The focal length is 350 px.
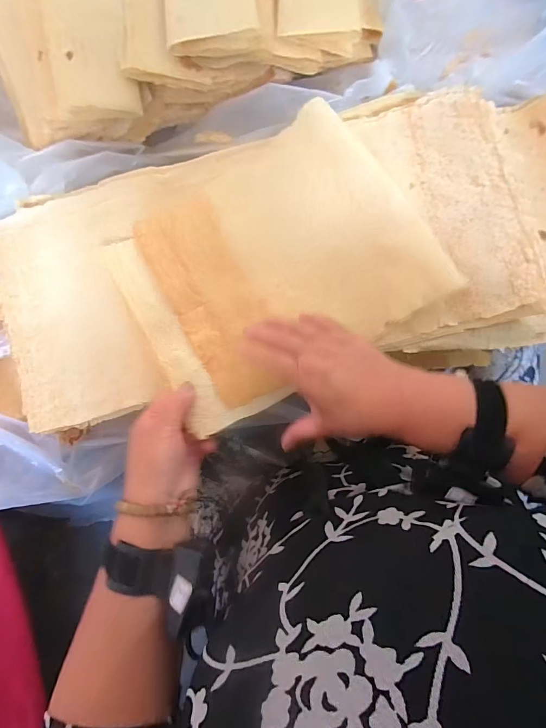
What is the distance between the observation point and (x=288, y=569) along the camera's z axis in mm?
274

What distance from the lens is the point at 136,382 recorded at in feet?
1.36

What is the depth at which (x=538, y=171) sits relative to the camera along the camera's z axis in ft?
1.54

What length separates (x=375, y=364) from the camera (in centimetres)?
31.2

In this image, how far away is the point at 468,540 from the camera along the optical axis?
0.22m

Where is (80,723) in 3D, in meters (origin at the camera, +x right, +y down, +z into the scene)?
(-0.144, 0.268, 0.264)

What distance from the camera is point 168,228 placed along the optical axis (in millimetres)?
436

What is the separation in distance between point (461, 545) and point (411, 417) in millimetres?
98

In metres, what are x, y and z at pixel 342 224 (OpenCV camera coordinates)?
(0.081, -0.163, 0.412)

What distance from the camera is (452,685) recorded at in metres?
0.16

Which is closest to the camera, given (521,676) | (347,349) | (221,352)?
(521,676)

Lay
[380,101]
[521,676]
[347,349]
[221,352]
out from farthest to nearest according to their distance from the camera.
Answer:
[380,101], [221,352], [347,349], [521,676]

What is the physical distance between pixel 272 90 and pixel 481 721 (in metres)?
0.61

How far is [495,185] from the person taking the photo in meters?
0.41

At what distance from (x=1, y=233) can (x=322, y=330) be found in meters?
0.44

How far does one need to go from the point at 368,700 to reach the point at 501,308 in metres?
0.37

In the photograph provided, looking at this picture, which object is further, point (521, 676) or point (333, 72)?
point (333, 72)

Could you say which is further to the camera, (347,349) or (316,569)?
(347,349)

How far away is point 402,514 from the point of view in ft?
0.94

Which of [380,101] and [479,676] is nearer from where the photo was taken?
[479,676]

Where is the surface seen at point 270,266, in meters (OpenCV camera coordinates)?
(-0.003, -0.117, 0.421)

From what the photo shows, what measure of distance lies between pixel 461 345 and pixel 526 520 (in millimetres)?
217

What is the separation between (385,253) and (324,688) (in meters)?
0.38
